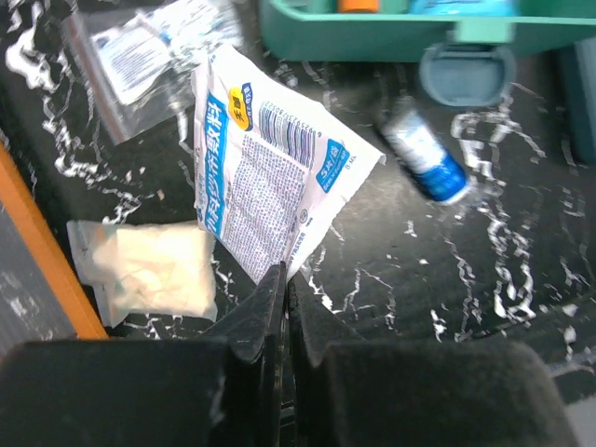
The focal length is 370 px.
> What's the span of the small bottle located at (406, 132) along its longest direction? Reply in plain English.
Judging from the image, the small bottle located at (406, 132) is about 3.5in long.
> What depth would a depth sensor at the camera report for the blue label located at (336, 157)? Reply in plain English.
The camera depth at the blue label located at (336, 157) is 4.6in.
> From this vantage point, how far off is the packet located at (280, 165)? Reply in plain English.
The distance between the lens and the packet located at (280, 165) is 5.5in.
